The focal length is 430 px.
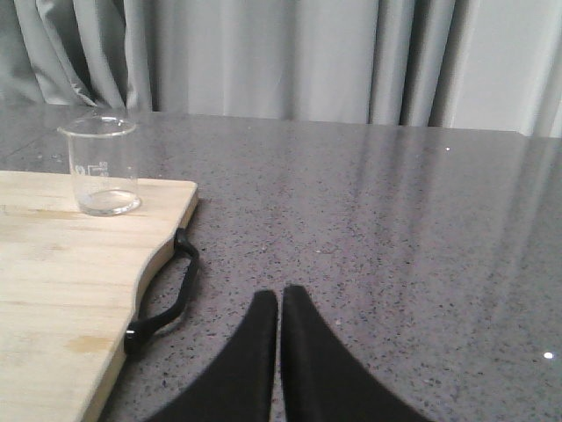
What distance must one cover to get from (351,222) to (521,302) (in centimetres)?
13.8

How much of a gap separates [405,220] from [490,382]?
0.583 ft

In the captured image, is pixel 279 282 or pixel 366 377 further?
pixel 279 282

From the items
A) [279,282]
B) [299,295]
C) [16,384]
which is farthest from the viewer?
[279,282]

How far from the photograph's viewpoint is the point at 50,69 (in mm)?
658

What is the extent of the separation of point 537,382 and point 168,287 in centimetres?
20.9

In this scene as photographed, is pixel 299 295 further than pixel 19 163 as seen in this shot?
No

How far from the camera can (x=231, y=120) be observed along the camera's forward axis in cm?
66.0

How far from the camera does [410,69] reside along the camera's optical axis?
2.227 feet

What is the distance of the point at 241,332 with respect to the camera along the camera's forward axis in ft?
0.29

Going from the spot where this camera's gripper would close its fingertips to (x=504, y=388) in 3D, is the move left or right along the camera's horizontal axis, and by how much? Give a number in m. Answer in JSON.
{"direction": "right", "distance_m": 0.107}

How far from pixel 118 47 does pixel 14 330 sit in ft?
1.82

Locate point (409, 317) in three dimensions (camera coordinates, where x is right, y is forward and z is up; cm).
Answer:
(7.5, 25.7, -6.9)

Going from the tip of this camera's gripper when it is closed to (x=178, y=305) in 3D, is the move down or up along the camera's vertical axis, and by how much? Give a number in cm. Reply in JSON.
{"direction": "down", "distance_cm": 2.4}

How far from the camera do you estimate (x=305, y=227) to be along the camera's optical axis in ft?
1.16

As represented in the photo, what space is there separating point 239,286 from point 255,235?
0.226 ft

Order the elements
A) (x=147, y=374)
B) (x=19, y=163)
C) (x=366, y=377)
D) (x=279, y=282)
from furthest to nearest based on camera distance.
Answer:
(x=19, y=163)
(x=279, y=282)
(x=147, y=374)
(x=366, y=377)

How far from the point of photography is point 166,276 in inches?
10.99

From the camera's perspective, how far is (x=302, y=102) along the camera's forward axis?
69.3 cm

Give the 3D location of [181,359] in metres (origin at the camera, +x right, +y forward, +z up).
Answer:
(-0.051, 0.215, -0.078)

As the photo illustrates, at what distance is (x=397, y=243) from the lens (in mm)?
339

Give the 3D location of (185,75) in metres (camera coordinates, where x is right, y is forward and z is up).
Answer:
(-0.159, 0.698, 0.204)

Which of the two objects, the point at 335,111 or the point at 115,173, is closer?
the point at 115,173

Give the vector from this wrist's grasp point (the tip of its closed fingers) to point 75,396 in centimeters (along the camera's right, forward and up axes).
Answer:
(-8.2, 5.3, -4.5)

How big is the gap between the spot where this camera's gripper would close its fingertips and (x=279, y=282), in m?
0.17

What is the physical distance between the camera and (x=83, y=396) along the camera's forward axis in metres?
0.17

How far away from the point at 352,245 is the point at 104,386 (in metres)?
0.20
